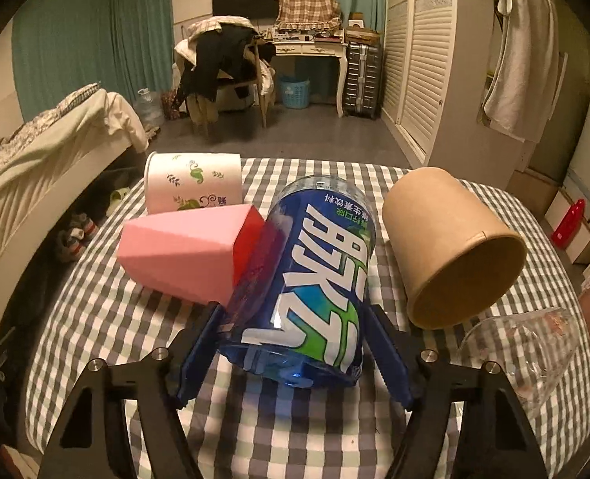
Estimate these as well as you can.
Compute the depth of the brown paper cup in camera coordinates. 3.8 inches
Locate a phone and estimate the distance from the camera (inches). no phone in view
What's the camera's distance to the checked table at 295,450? 3.6 inches
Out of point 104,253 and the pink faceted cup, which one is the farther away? point 104,253
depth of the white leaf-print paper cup 6.9 inches
